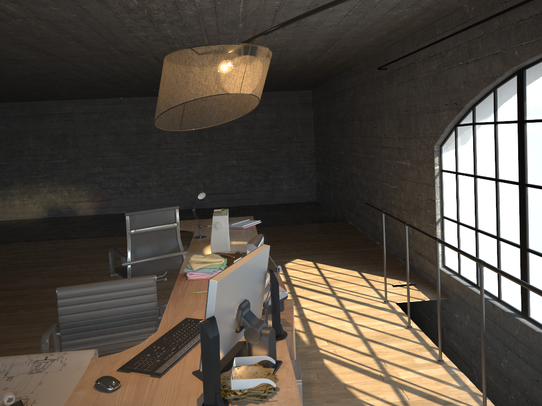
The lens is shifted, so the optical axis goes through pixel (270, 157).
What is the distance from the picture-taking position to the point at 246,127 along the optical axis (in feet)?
35.2

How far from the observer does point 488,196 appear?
734 inches

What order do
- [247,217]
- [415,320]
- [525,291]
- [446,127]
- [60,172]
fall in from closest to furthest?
[525,291], [446,127], [247,217], [415,320], [60,172]

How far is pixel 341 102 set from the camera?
799cm

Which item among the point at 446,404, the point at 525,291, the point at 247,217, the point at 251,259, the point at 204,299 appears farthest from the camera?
the point at 247,217

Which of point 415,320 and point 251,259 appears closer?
point 251,259

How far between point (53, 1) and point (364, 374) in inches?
125

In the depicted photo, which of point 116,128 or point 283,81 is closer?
point 283,81

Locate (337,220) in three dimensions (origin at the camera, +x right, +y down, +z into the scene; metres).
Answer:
(1.26, 1.18, 8.76)

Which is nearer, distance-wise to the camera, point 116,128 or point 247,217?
point 247,217

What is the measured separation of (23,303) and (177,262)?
1.98 metres

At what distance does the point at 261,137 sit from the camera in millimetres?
10769

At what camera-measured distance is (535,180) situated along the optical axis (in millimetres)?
18279

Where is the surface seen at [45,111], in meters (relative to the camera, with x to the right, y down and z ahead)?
(-4.98, -1.03, 10.34)

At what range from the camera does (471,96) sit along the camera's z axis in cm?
369

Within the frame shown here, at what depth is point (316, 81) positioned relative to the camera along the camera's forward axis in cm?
887

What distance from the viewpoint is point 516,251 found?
1797 centimetres

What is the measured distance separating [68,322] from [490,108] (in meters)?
26.1

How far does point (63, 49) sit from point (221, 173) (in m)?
6.28

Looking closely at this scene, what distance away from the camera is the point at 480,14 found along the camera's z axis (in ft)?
11.5

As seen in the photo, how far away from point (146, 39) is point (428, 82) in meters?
2.72

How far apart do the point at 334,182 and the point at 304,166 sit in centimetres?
203

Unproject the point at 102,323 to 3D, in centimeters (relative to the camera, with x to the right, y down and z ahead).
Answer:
(-86, 85, 239)
